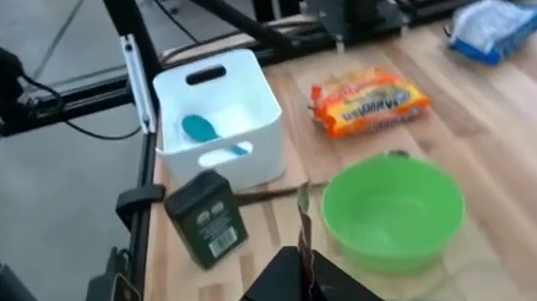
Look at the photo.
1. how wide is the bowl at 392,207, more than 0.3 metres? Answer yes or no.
No
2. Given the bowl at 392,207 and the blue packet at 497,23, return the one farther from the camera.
The blue packet
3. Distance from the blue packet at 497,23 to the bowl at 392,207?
12.9 inches
